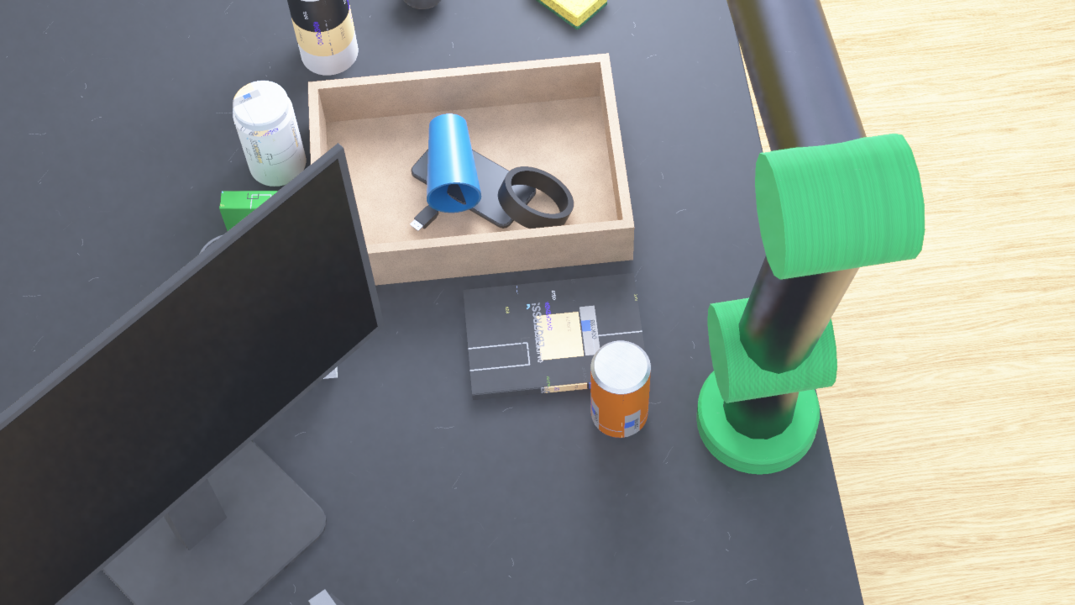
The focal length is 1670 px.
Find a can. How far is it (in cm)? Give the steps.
Position in the image: (620, 388)
Opposite edges: (591, 389), (648, 389)
Span in pixels = 648 - 591 = 57 px
Actual span ≈ 6.3 cm
Depth = focal length · actual span / span in pixels = 1670 · 6.3 / 57 = 184.6 cm
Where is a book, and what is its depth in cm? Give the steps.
Position in the image: (546, 333)
Opposite edges: (468, 345), (641, 327)
Span in pixels = √((641 - 468)² + (345 - 327)²) = 174 px
Actual span ≈ 20.6 cm
Depth = focal length · actual span / span in pixels = 1670 · 20.6 / 174 = 197.7 cm
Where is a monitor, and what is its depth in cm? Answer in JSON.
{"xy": [190, 415], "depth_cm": 165.2}
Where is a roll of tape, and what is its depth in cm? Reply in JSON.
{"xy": [542, 184], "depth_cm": 207.9}
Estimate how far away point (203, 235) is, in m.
2.080
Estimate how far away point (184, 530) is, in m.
1.824
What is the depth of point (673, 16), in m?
2.227
